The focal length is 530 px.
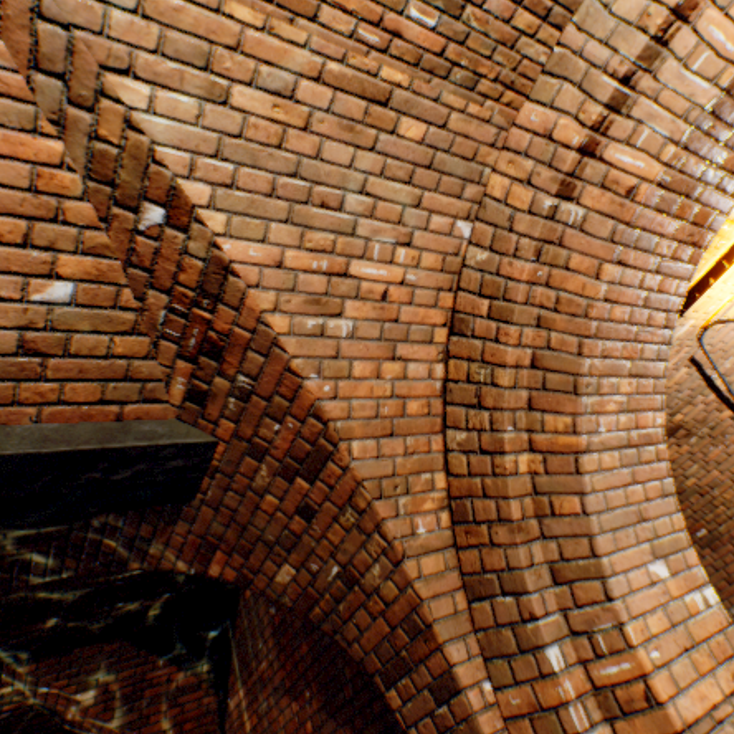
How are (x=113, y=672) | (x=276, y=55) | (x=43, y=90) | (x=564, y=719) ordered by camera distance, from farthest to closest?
1. (x=113, y=672)
2. (x=564, y=719)
3. (x=276, y=55)
4. (x=43, y=90)

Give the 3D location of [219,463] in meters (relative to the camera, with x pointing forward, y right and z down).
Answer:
(2.86, -0.75, 0.49)

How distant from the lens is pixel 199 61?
70.0 inches

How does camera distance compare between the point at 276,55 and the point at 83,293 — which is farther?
the point at 83,293

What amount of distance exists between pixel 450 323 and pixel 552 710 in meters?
1.73

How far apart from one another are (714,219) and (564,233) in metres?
0.73

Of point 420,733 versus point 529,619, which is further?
point 420,733

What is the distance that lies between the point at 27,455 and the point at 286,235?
1.41 m

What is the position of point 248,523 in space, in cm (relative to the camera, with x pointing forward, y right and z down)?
(304, -63, 84)

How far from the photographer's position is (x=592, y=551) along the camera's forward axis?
2.16 meters

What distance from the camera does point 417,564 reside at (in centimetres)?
252

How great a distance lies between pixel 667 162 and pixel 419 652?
239 cm

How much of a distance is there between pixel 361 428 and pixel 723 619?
1.82 m

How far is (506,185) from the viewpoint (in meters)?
2.35

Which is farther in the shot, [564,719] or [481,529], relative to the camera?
[481,529]

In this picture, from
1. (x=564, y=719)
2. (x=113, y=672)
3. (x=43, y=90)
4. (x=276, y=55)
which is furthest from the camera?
(x=113, y=672)

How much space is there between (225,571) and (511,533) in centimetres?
187

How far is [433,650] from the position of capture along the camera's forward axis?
248 centimetres

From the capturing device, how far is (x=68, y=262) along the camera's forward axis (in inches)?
82.2

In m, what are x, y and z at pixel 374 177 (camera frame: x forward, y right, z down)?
(2.28, 0.04, -0.84)

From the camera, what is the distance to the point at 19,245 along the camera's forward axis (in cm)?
199

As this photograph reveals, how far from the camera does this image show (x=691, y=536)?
6.33 meters

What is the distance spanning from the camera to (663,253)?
2.24 m
